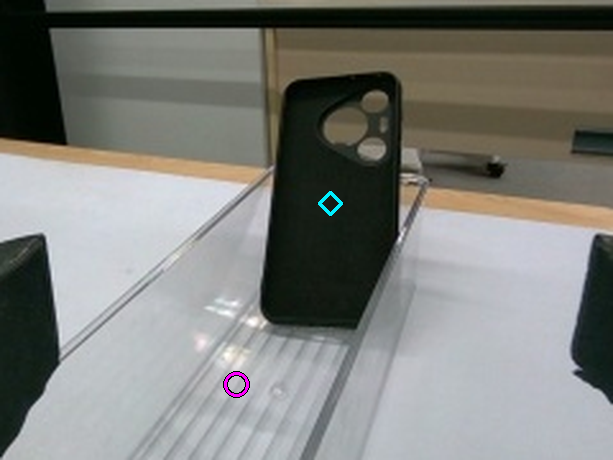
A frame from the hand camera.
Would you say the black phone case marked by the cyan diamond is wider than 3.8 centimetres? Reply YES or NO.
YES

